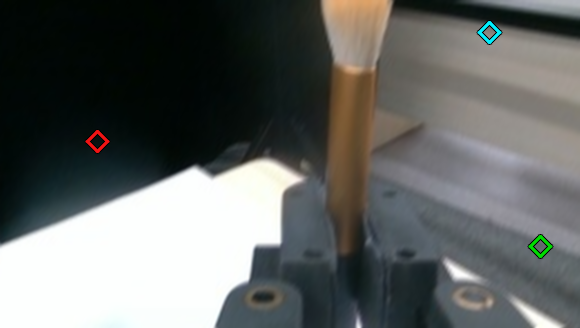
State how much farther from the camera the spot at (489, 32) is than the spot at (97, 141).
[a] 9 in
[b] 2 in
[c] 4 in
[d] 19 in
[d] 19 in
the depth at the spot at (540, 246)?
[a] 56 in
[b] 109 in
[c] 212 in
[a] 56 in
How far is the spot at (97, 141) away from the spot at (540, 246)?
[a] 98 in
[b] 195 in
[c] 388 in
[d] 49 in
[d] 49 in
